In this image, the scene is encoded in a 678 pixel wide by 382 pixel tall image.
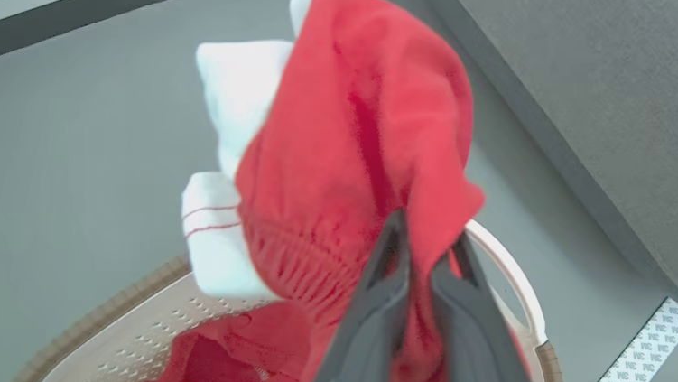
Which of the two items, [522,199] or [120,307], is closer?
[120,307]

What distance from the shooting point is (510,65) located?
0.410 m

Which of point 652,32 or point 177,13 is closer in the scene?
point 652,32

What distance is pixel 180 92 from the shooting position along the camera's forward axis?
471 millimetres

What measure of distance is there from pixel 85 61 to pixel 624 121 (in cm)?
50.1

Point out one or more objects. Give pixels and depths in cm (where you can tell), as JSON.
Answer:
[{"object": "red garment", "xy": [365, 129]}, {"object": "grey floor", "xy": [18, 164], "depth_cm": 42.2}, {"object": "basket", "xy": [67, 337], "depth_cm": 24.4}, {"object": "dark baseboard", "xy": [108, 13], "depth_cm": 48.8}]

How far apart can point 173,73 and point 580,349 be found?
0.508 metres

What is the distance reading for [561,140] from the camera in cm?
40.1

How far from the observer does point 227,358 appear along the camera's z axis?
34.5 centimetres

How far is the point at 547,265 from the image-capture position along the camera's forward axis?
44.5 cm

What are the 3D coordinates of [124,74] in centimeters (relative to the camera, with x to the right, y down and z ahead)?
(-20.8, -11.4, 47.0)

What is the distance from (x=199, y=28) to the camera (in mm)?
504

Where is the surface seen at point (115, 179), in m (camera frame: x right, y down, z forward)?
(-0.198, -0.010, 0.428)

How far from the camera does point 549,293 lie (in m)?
0.435

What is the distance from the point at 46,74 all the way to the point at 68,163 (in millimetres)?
97

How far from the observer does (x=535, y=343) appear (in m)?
0.268

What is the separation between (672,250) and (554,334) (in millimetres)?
145

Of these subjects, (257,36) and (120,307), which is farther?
(257,36)
